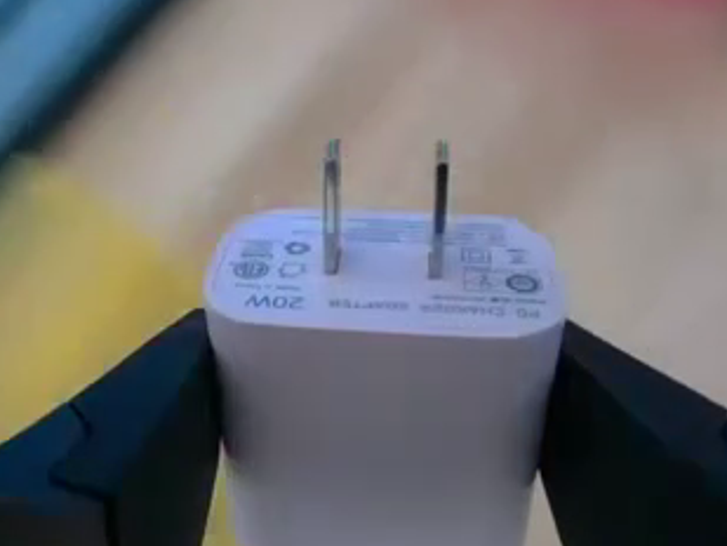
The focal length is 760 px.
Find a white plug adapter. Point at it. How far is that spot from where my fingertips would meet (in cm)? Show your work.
Where the fingertips would meet: at (369, 345), depth ~ 11.0 cm
White plug adapter: at (382, 311), depth ~ 8.3 cm
Forward = object depth - fingertip depth = 8.3 - 11.0 = -2.7 cm
Right of the fingertips ~ -0.1 cm
Down from the fingertips ~ -0.8 cm
Total distance = sqrt(forward**2 + right**2 + down**2) = sqrt((-2.7)**2 + (-0.1)**2 + (-0.8)**2) = 2.8 cm
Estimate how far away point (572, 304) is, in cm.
30.4
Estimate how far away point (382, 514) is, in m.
0.097
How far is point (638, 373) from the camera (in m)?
0.086
